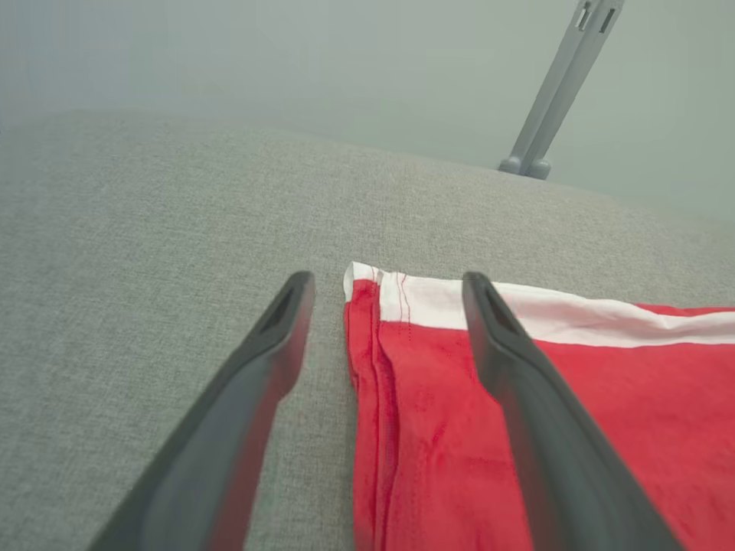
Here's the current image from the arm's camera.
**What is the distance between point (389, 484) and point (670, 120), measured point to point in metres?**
0.764

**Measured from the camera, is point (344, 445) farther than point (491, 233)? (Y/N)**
N.

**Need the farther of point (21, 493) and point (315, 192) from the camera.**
point (315, 192)

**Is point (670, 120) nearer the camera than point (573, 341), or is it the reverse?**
point (573, 341)

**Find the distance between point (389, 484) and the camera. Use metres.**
0.144

